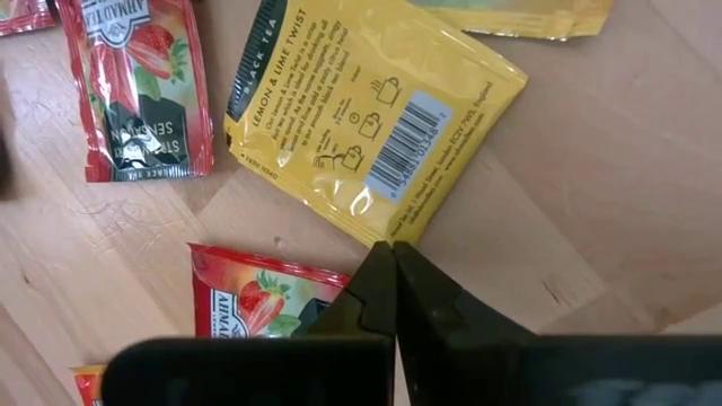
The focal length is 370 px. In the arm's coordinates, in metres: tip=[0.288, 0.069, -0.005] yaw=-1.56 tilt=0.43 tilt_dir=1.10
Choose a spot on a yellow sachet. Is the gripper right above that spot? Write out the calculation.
Yellow sachet: at (372, 95)
Where the gripper would land: (399, 258)
Gap right in the picture ≈ -0.007 m
Gap up in the picture ≈ 0.049 m
Picture right, in the arm's axes = (cos(yaw), sin(yaw)) = (cos(-1.56), sin(-1.56)) = (0.011, -1.000)
Picture up, in the arm's axes = (-sin(yaw), cos(yaw)) = (1.000, 0.011)
Move = gap right * picture right + gap up * picture up = -0.007 * (0.011, -1.000) + 0.049 * (1.000, 0.011) = (0.049, 0.008) m
Goal = tip + move = (0.288, 0.069) + (0.049, 0.008) = (0.337, 0.077) m
Length of the move = sqrt(0.049^2 + 0.008^2) = 0.050 m
Lined up (within 0.02 m)? 0.050 >= 0.02, so no
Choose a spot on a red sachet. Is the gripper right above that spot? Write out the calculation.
Red sachet: at (139, 72)
Where the gripper would land: (399, 258)
Gap right in the picture ≈ -0.095 m
Gap up in the picture ≈ 0.060 m
Picture right, in the arm's axes = (cos(yaw), sin(yaw)) = (cos(-1.56), sin(-1.56)) = (0.011, -1.000)
Picture up, in the arm's axes = (-sin(yaw), cos(yaw)) = (1.000, 0.011)
Move = gap right * picture right + gap up * picture up = -0.095 * (0.011, -1.000) + 0.060 * (1.000, 0.011) = (0.059, 0.096) m
Goal = tip + move = (0.288, 0.069) + (0.059, 0.096) = (0.347, 0.165) m
Length of the move = sqrt(0.059^2 + 0.096^2) = 0.113 m
Lined up (within 0.02 m)? 0.113 >= 0.02, so no
